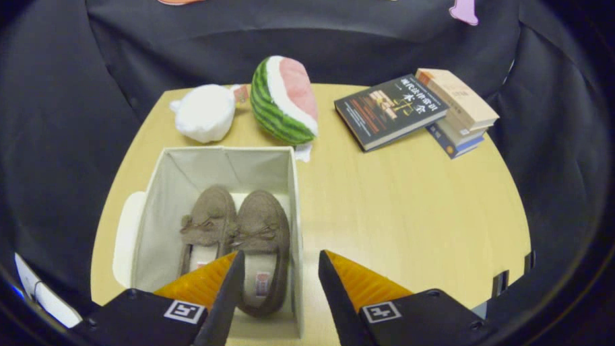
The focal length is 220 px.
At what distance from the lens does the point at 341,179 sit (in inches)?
17.58

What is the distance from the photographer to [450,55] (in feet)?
2.023

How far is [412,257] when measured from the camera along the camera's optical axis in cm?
34.5

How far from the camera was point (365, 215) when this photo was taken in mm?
399

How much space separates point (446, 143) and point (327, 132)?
34.3 cm

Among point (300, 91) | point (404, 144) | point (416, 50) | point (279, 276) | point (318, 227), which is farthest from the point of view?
point (416, 50)

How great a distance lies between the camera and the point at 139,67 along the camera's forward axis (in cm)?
54.6

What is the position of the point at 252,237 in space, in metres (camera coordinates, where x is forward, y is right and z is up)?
(0.301, -0.079, -0.110)

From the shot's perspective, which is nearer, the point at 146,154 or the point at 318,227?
the point at 318,227

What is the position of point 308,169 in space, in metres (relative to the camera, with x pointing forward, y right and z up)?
(0.457, 0.002, 0.007)

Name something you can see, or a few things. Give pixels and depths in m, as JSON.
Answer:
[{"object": "open storage box", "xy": [168, 210], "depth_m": 0.263}, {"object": "tabletop", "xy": [404, 217], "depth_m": 0.398}, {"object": "detached lid", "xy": [124, 237], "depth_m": 0.281}]

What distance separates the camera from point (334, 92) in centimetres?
62.5

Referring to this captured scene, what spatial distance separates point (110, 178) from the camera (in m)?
0.678

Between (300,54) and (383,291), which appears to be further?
(300,54)

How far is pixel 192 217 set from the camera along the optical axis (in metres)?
0.306

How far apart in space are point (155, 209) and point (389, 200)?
411mm

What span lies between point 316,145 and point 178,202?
32.8 cm

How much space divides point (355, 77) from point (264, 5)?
44.8 cm
